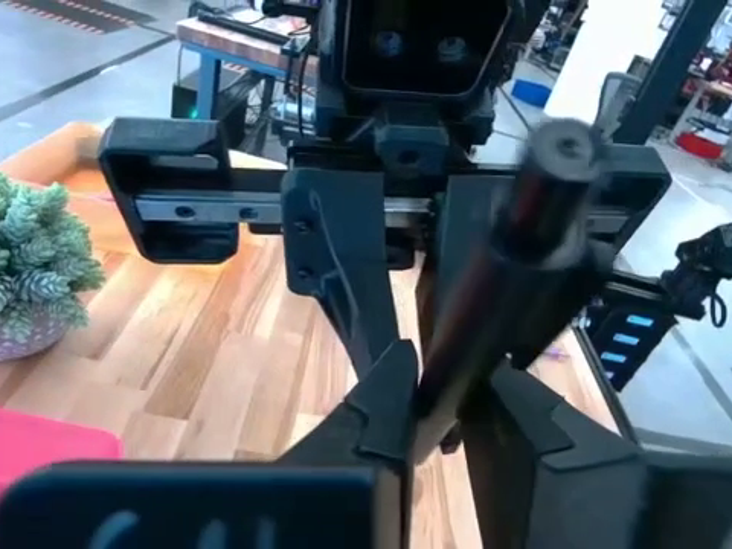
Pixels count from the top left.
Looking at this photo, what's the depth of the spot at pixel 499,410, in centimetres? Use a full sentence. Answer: The z-distance from the camera to the spot at pixel 499,410 is 7.5 centimetres.
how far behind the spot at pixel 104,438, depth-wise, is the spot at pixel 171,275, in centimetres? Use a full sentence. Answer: Depth-wise, the spot at pixel 171,275 exceeds the spot at pixel 104,438 by 25.1 centimetres.
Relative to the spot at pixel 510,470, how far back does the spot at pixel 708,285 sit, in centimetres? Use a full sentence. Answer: The depth of the spot at pixel 708,285 exceeds that of the spot at pixel 510,470 by 70.4 centimetres.
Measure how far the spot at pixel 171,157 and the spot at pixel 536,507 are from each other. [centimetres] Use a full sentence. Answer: The estimated distance from the spot at pixel 536,507 to the spot at pixel 171,157 is 14.2 centimetres.
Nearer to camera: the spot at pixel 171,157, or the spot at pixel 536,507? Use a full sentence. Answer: Between the spot at pixel 536,507 and the spot at pixel 171,157, the nearer to the camera turns out to be the spot at pixel 536,507.
